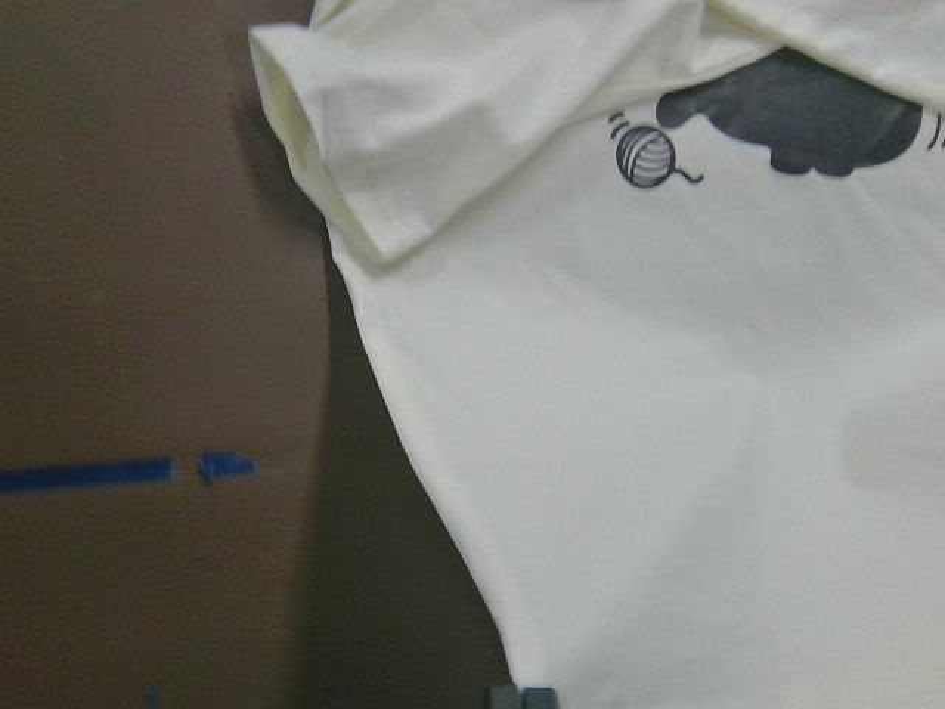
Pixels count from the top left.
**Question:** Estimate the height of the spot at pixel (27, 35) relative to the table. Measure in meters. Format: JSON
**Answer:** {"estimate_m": 0.000}

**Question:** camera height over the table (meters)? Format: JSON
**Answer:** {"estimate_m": 0.325}

